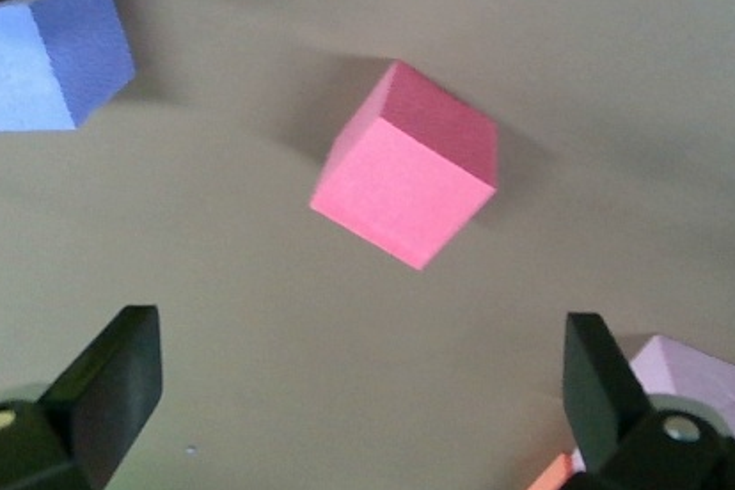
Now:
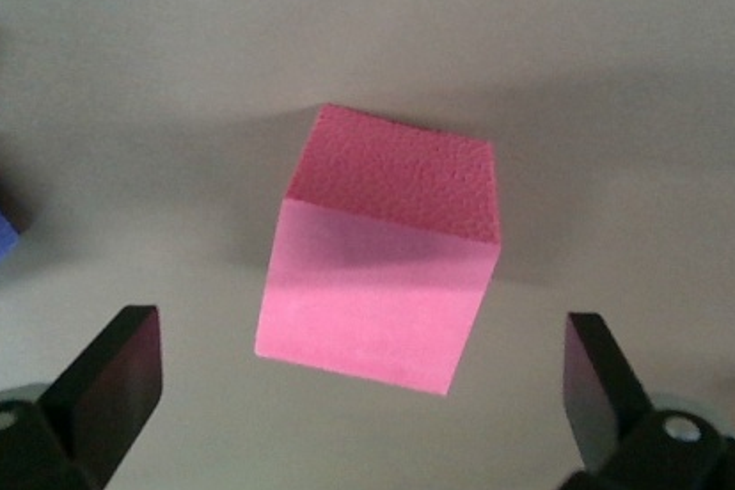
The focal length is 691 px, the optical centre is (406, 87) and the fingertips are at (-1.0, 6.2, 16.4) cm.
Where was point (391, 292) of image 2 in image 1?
[414, 195]
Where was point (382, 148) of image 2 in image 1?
[433, 103]
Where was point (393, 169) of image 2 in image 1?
[439, 119]
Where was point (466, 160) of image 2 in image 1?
[481, 129]
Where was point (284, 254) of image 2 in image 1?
[359, 149]
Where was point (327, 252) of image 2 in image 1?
[385, 157]
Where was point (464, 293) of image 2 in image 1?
[458, 212]
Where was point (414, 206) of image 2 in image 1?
[449, 148]
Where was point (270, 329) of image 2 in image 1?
[329, 194]
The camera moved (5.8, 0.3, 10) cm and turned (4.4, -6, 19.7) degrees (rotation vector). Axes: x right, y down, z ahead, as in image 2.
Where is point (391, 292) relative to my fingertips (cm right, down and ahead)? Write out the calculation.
Match in image 1: (414, 195)
Lens distortion: small
With the camera's turn undone = (414, 195) rotated by (-4.4, 6, -19.7) degrees = (532, 229)
Parallax in x = 532 − 391 = 141 px
Pixels from centre = 532 − 406 = 126 px
Depth = (focal length × move right − pixels from centre × move ahead) ÷ parallax = (691 × 5.8 − 126 × 10) ÷ 141 = (4007.8 − 1260) ÷ 141 = 2747.8 ÷ 141 = 19.5 cm
Right of the camera = (x − centre x) × depth ÷ focal length = (391 − 406) × 19.5 ÷ 691 = -0.4 cm
Down from the camera = (y − centre y) × depth ÷ focal length = (292 − 87) × 19.5 ÷ 691 = 5.8 cm
From the fingertips = (right, down, depth) − fingertips = (-0.4, 5.8, 19.5) − (-1.0, 6.2, 16.4) = (0.6, -0.4, 3.1) cm
Between the fingers? no
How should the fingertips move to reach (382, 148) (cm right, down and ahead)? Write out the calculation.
Match in image 1: (433, 103)
Lens distortion: small
With the camera's turn undone = (433, 103) rotated by (-4.4, 6, -19.7) degrees = (518, 133)
Parallax in x = 518 − 382 = 136 px
Pixels from centre = 518 − 406 = 112 px
Depth = (focal length × move right − pixels from centre × move ahead) ÷ parallax = (691 × 5.8 − 112 × 10) ÷ 136 = (4007.8 − 1120) ÷ 136 = 2887.8 ÷ 136 = 21.2 cm
Right of the camera = (x − centre x) × depth ÷ focal length = (382 − 406) × 21.2 ÷ 691 = -0.7 cm
Down from the camera = (y − centre y) × depth ÷ focal length = (148 − 87) × 21.2 ÷ 691 = 1.9 cm
From the fingertips = (right, down, depth) − fingertips = (-0.7, 1.9, 21.2) − (-1.0, 6.2, 16.4) = (0.3, -4.3, 4.8) cm
Between the fingers? no
